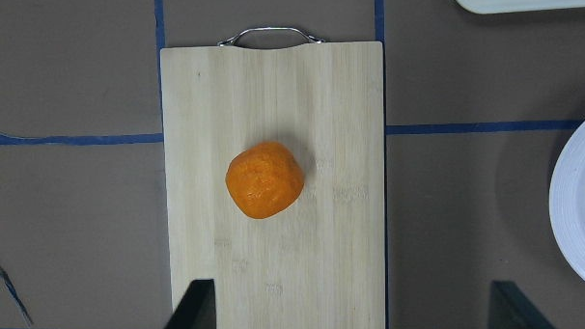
Query: How far am I from the orange, measured at the fingertips? Give it in centimeters.
Result: roughly 26.9 cm
